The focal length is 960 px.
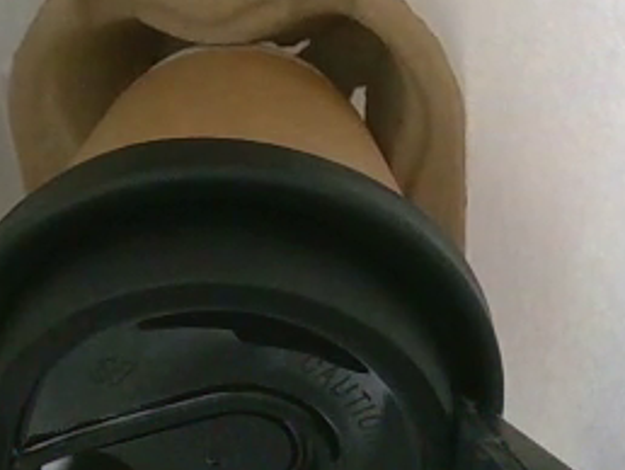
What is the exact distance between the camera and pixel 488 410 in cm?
14.0

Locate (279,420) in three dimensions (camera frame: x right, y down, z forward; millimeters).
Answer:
(-5, 26, 132)

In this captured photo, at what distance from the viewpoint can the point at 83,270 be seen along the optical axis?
0.127 metres

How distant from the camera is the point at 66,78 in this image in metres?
0.192

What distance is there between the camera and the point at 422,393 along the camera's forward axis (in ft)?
0.423

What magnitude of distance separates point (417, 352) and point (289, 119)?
0.046 m

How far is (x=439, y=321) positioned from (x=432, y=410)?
0.045 feet

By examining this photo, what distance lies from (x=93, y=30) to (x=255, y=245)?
8.5 cm

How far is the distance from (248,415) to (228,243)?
0.025 metres

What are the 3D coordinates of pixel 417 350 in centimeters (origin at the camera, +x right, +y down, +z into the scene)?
(1.4, 1.6, 13.0)

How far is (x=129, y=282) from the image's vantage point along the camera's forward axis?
0.400ft

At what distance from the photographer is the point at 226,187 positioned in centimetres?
12.8

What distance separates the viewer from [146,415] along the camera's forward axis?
0.130 metres

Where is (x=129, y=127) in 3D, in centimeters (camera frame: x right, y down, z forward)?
(-3.0, -1.7, 15.5)

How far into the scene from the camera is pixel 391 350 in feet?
0.413

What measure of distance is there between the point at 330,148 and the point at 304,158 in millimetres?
20

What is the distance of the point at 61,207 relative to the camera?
129mm
